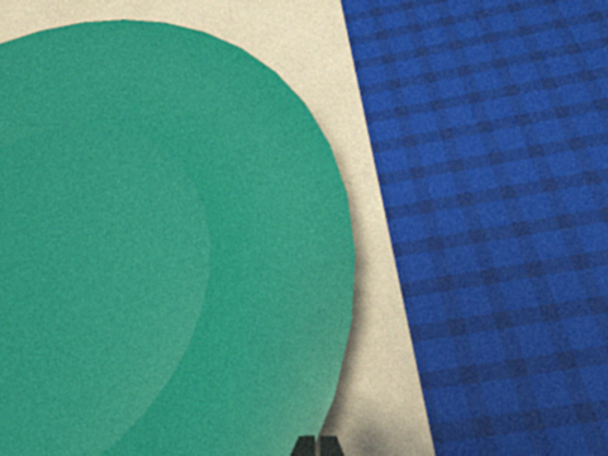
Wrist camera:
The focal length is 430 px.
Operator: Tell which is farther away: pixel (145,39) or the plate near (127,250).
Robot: pixel (145,39)
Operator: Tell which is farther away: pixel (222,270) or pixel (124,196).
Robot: pixel (124,196)
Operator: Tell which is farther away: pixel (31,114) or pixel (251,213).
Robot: pixel (31,114)
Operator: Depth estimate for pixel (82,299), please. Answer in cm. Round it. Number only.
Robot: 17
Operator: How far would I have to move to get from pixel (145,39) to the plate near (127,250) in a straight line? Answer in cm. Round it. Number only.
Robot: 10
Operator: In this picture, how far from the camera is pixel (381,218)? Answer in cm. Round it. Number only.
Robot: 16
